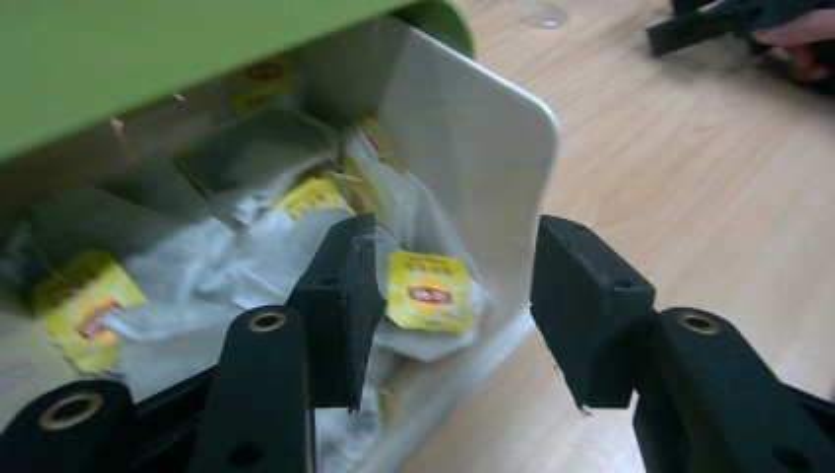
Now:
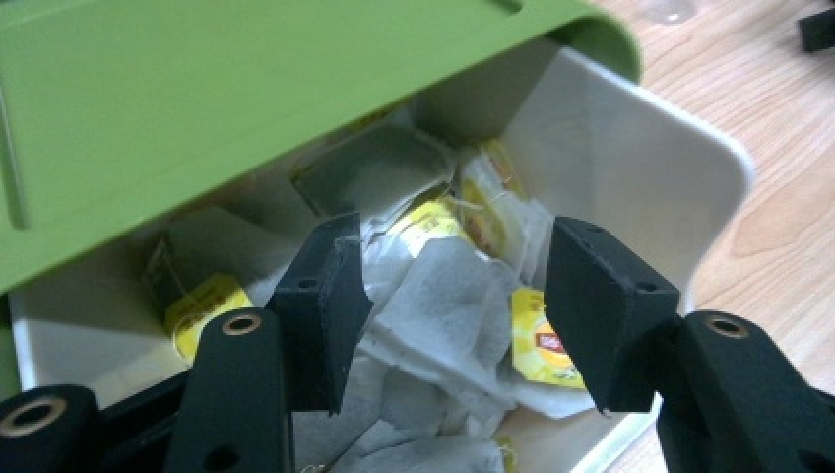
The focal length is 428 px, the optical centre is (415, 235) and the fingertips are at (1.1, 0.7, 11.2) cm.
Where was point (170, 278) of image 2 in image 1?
[35, 258]
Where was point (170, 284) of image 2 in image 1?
[34, 263]
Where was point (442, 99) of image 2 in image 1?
[322, 83]
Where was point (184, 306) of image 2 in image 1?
[50, 284]
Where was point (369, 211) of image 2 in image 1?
[251, 187]
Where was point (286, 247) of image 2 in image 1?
[167, 223]
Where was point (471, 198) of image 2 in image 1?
[353, 172]
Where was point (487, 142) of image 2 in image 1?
[363, 121]
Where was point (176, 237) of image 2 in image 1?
[44, 218]
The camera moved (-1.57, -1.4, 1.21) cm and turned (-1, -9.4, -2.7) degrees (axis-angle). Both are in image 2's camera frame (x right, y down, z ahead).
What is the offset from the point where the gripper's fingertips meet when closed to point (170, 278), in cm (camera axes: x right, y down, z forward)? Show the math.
Match in image 1: (35, 258)
Lens distortion: small
With the camera's turn undone = (35, 258) rotated by (1, 9.4, 2.7) degrees = (145, 234)
Disparity in y = 234 - 278 = -44 px
Pixels from centre = 234 - 235 = -1 px
Depth = (focal length * move down - pixels from centre * move ahead) / disparity = (428 * (-1.4) - (-1) * 1.21) / (-44) = (-599.2 - (-1.21)) / (-44) = -597.99 / (-44) = 13.6 cm
Right of the camera = (x - centre x) * depth / focal length = (170 - 415) * 13.6 / 428 = -7.8 cm
Down from the camera = (y - centre y) * depth / focal length = (278 - 235) * 13.6 / 428 = 1.4 cm
Offset = (right, down, depth) - fingertips = (-7.8, 1.4, 13.6) - (1.1, 0.7, 11.2) = (-8.9, 0.7, 2.4) cm
Between the fingers? no
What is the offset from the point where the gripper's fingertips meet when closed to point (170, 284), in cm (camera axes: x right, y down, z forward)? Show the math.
Match in image 1: (34, 263)
Lens distortion: small
With the camera's turn undone = (34, 263) rotated by (1, 9.4, 2.7) degrees = (144, 238)
Disparity in y = 238 - 284 = -46 px
Pixels from centre = 238 - 235 = 3 px
Depth = (focal length * move down - pixels from centre * move ahead) / disparity = (428 * (-1.4) - 3 * 1.21) / (-46) = (-599.2 - 3.63) / (-46) = -602.83 / (-46) = 13.1 cm
Right of the camera = (x - centre x) * depth / focal length = (170 - 415) * 13.1 / 428 = -7.5 cm
Down from the camera = (y - centre y) * depth / focal length = (284 - 235) * 13.1 / 428 = 1.5 cm
Offset = (right, down, depth) - fingertips = (-7.5, 1.5, 13.1) - (1.1, 0.7, 11.2) = (-8.6, 0.8, 1.9) cm
Between the fingers? no
